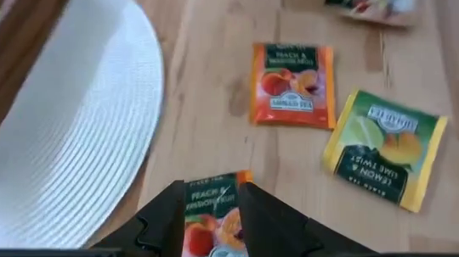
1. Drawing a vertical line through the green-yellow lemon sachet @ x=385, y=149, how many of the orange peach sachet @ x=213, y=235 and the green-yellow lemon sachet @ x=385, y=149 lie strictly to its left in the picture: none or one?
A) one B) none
A)
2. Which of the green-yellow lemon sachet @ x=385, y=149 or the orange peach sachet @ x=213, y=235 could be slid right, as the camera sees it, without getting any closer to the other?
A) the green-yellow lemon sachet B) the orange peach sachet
A)
